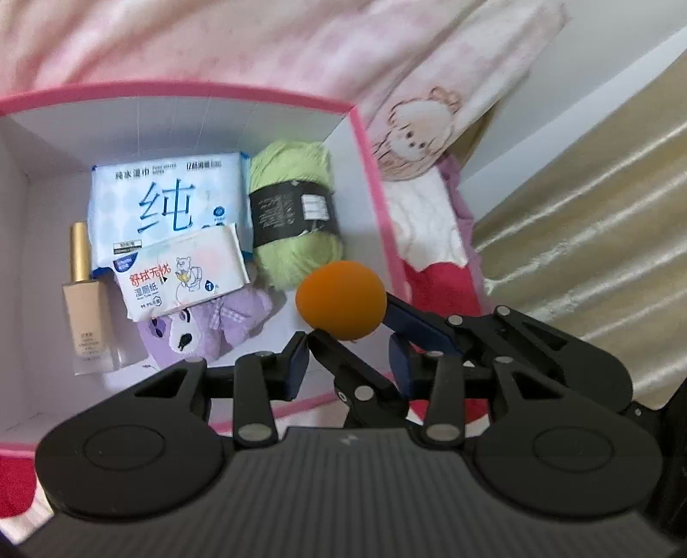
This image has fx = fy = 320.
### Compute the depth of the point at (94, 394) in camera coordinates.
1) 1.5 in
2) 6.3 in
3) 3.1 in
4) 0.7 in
2

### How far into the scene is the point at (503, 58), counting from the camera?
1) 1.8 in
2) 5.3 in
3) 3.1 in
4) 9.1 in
4

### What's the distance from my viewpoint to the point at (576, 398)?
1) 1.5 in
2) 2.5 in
2

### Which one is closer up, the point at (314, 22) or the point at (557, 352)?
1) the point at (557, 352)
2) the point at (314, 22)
1

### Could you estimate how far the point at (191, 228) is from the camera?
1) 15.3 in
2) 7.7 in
2

